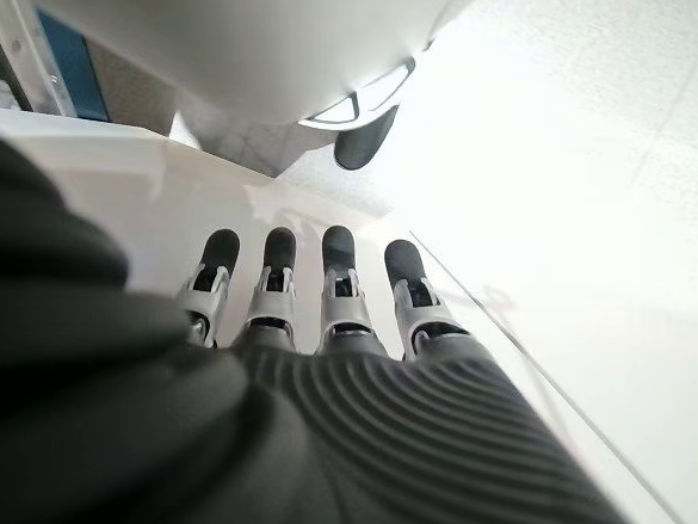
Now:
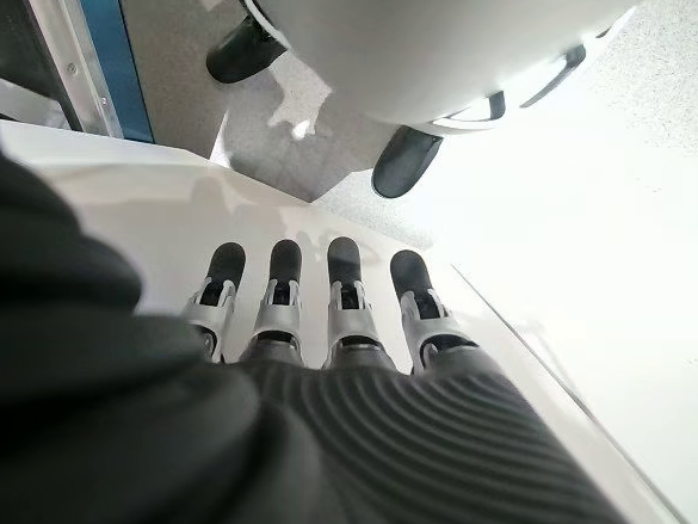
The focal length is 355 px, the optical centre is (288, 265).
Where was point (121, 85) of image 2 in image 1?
[71, 62]
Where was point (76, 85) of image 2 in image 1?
[23, 63]
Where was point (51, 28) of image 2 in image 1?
out of view
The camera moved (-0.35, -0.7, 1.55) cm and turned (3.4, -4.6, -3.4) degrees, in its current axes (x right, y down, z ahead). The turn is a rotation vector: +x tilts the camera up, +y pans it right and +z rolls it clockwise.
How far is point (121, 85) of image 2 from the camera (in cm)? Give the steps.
In image 1: (71, 62)
Lens distortion: small
Corrected for the turn = (71, 62) rotated by (-3.4, 4.6, 3.4) degrees = (125, 86)
Shift in x = 125 - 121 = 4 px, too small to triangulate
Depth ~ 35.6 cm
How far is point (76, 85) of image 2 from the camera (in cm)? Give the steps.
In image 1: (23, 63)
Lens distortion: small
Corrected for the turn = (23, 63) rotated by (-3.4, 4.6, 3.4) degrees = (83, 86)
Shift in x = 83 - 76 = 7 px, too small to triangulate
Depth ~ 33.5 cm
